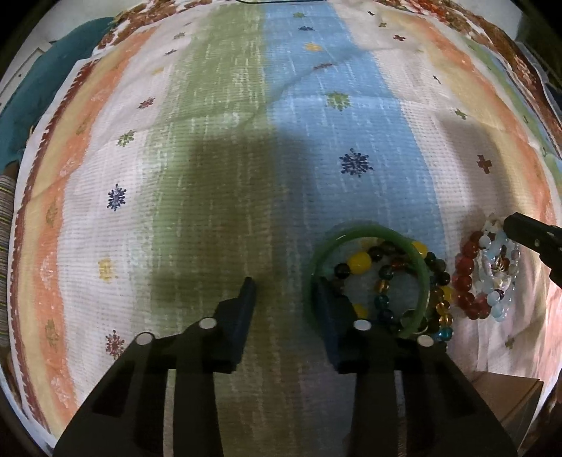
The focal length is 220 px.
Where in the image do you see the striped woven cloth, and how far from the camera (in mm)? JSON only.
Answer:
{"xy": [316, 105], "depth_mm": 150}

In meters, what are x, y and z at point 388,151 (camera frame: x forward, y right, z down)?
(0.138, 0.077, -0.059)

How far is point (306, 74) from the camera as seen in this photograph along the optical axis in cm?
16.1

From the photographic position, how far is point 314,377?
10.3cm

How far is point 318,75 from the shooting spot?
0.160 meters

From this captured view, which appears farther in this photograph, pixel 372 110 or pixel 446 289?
pixel 372 110

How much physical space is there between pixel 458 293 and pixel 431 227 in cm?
5.3

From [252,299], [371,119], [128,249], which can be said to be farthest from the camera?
[371,119]

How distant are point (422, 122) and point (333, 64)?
0.104 m

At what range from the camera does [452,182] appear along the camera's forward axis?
0.130 m

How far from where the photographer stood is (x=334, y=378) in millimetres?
103

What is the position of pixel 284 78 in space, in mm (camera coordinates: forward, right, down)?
(161, 0, -139)

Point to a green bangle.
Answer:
(351, 233)

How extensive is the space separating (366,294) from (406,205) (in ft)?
0.215

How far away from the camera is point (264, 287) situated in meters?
0.119

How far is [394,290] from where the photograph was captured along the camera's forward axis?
0.383 ft

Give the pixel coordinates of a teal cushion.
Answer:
(35, 88)

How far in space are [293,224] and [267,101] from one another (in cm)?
10.7

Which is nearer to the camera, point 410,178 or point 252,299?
point 252,299

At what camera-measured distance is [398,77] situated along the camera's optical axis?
0.158 m
